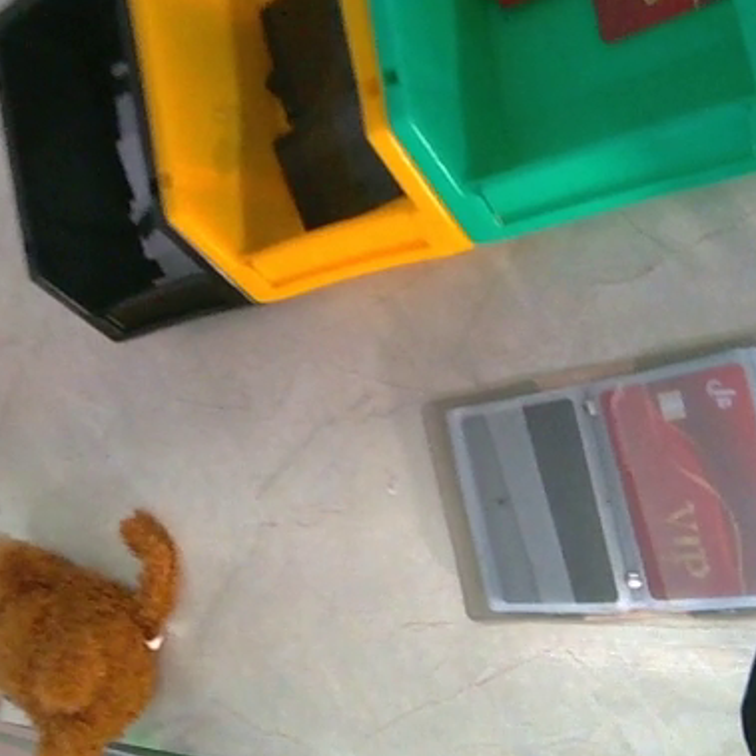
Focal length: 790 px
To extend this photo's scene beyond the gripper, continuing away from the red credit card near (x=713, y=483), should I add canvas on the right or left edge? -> left
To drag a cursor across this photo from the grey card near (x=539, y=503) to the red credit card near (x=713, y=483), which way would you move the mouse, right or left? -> right
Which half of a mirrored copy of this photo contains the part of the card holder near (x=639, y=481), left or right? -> left
